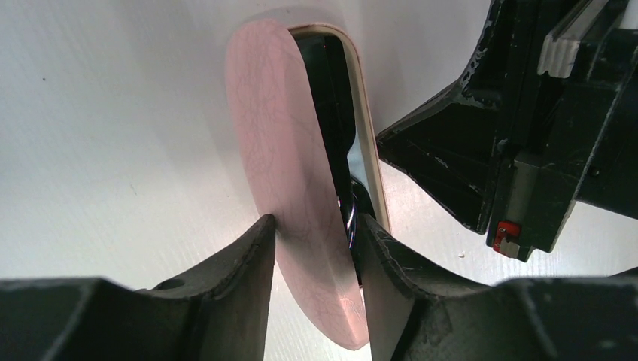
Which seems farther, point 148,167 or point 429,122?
point 148,167

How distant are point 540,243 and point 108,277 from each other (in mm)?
233

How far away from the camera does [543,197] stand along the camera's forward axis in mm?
104

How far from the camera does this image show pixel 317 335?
241 millimetres

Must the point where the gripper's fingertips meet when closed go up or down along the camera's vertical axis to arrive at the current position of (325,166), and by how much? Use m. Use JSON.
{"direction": "up", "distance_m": 0.023}

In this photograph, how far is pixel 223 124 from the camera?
0.605 feet

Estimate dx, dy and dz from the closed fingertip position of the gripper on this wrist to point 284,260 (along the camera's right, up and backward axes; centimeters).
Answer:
(-1.5, -1.9, -0.5)

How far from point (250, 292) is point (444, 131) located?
10.3 cm

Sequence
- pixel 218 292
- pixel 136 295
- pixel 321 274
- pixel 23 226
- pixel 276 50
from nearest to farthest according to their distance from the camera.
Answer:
pixel 136 295 → pixel 218 292 → pixel 276 50 → pixel 321 274 → pixel 23 226

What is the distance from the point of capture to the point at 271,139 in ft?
0.42

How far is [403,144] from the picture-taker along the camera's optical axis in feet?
0.54

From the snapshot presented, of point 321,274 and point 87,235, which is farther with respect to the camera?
point 87,235

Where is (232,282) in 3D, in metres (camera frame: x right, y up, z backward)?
(-0.020, -0.023, -0.075)

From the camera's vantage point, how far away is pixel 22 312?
0.105ft

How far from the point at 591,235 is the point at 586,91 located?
0.24 meters

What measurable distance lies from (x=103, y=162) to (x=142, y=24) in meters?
0.08

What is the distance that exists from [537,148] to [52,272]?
26.0 centimetres

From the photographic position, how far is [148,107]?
0.18 m

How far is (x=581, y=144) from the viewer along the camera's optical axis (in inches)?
3.34

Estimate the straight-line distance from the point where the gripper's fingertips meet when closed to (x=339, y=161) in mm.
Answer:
31

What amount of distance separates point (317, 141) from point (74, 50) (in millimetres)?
142

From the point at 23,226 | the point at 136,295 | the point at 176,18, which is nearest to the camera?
the point at 136,295

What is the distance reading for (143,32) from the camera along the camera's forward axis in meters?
0.17

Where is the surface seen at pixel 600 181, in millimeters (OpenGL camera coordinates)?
(85, 1, -98)

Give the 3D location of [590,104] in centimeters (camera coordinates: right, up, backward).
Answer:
(6.5, 1.9, -7.7)

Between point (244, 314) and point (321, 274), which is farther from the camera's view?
point (321, 274)

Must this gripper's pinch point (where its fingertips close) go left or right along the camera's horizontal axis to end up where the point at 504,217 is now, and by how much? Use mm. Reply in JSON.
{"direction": "right", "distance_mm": 71}
